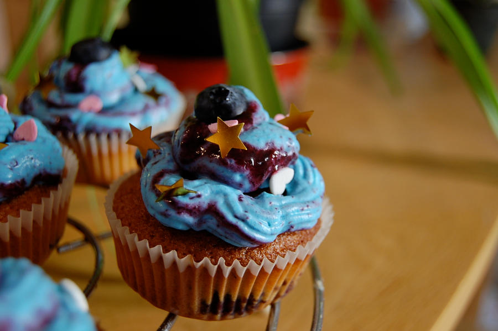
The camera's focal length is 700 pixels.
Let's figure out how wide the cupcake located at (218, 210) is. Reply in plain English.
My estimate is 2.6 inches.
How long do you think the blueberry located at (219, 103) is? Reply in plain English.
Roughly 0.6 inches at its longest.
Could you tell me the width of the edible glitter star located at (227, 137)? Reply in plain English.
0.4 inches wide.
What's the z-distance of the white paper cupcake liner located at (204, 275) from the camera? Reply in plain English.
I'd estimate 8.4 inches.
